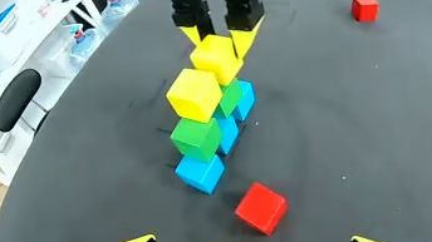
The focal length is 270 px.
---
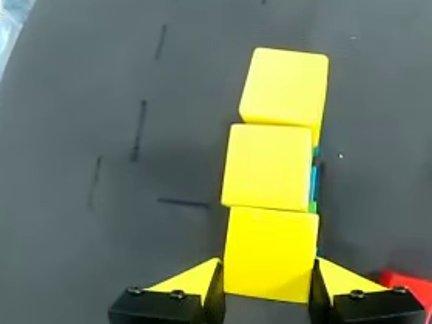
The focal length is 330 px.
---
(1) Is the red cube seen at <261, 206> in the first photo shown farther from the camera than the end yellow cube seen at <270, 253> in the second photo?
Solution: yes
